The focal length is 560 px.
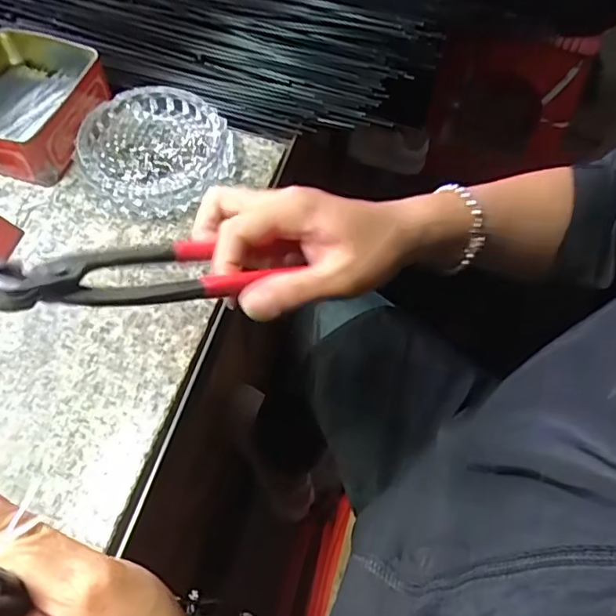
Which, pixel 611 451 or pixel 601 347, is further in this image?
pixel 601 347

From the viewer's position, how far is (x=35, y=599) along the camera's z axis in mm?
161

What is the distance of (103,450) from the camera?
1.167 ft

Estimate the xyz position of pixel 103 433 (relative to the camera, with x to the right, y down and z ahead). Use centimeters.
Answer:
(-13.3, 8.2, 36.1)

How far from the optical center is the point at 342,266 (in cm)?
29.5

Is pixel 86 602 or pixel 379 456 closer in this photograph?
pixel 86 602

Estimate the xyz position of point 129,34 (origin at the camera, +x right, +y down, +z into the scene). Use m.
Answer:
(-0.171, -0.263, 0.534)

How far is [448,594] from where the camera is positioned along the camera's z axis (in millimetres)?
311

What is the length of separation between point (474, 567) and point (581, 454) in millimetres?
91

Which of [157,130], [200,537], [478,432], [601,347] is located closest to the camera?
[601,347]

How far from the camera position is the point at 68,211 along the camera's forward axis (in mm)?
449

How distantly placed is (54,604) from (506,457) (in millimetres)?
236

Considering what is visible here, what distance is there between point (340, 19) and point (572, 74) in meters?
0.765

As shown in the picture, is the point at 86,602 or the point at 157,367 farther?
the point at 157,367

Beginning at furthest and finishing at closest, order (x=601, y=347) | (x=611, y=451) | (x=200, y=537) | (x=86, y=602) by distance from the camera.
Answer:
1. (x=200, y=537)
2. (x=601, y=347)
3. (x=611, y=451)
4. (x=86, y=602)

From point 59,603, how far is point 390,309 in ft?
1.459

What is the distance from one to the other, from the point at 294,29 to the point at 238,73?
7.4 cm

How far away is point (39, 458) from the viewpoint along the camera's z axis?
13.83 inches

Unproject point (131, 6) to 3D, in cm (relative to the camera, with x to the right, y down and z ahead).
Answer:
(-17.4, -29.7, 54.7)

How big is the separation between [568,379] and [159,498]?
104.1 centimetres

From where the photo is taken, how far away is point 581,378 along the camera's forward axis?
0.291 meters

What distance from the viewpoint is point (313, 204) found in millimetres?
305

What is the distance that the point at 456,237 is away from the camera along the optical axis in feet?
1.137
